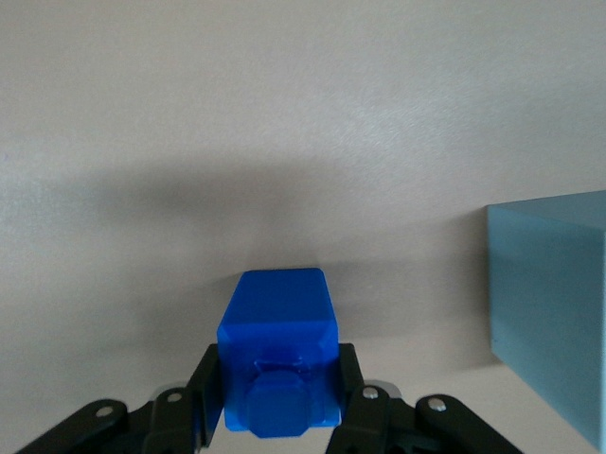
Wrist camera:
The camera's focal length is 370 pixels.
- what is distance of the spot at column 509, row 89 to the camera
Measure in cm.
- Maybe 19.3 centimeters.
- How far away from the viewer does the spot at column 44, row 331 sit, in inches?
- It's about 8.1 inches away.
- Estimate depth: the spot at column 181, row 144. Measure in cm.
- Its depth is about 19.1 centimeters.
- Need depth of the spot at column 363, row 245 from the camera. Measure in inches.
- Close to 8.1 inches.
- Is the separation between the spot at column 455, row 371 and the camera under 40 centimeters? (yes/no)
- yes
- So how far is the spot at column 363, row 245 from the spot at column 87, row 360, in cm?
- Around 17.2 centimeters.
